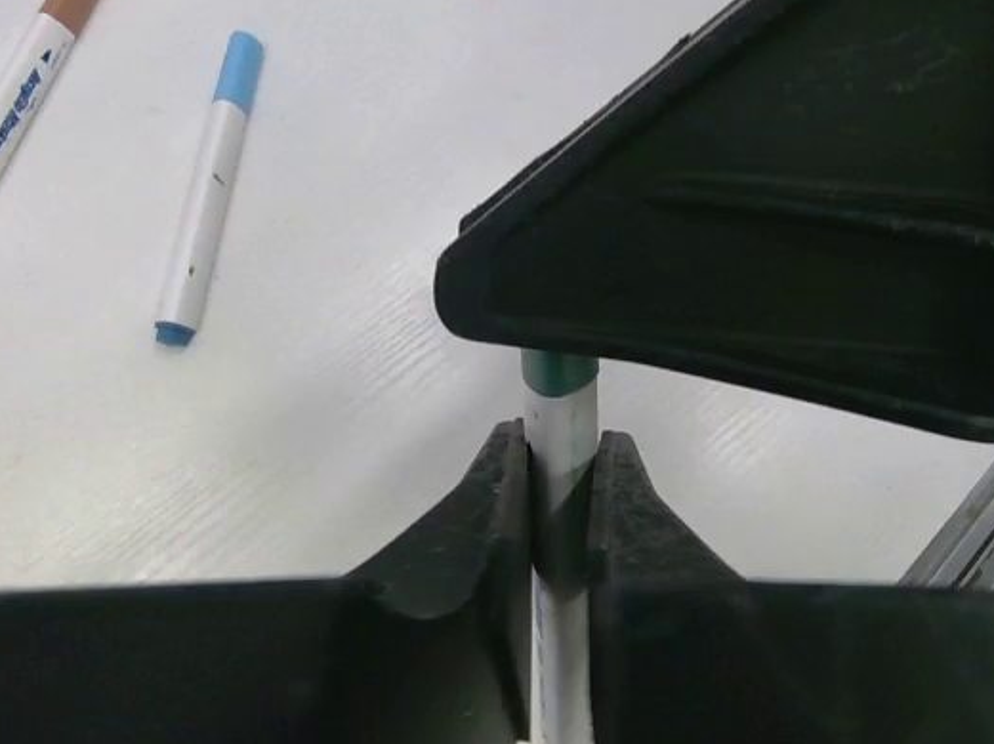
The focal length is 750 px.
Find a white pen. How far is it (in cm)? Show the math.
Location: (184, 296)
Edges: (172, 344), (249, 35)
Size in pixels = √((249 − 172)² + (344 − 35)²) = 318 px
Physical size ≈ 12.2 cm
Depth = focal length × physical size / size in pixels = 750 × 12.2 / 318 = 28.8 cm
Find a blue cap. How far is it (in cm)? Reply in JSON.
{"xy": [243, 58], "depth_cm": 28.3}
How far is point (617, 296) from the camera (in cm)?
10.3
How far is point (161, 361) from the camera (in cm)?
26.3
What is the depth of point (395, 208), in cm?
29.9
